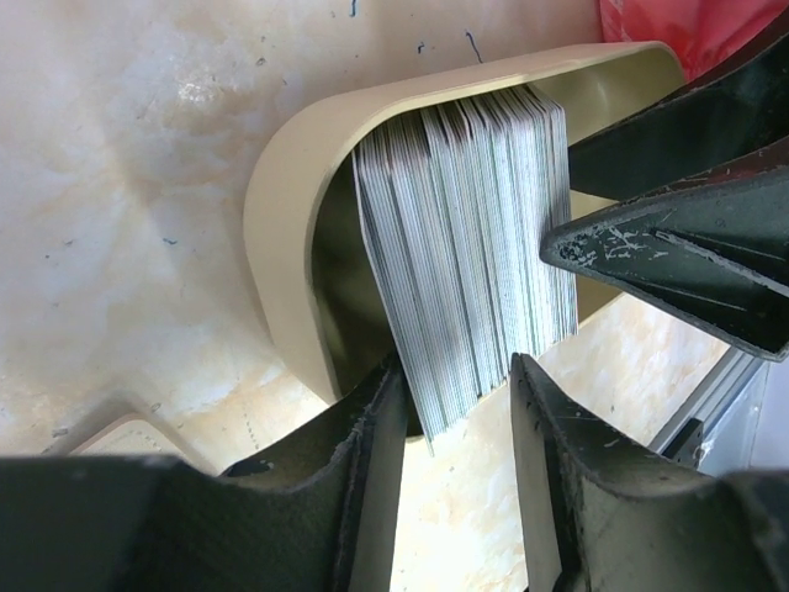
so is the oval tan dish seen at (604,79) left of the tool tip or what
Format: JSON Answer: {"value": false}
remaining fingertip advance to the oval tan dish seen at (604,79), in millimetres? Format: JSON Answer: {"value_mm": 136}
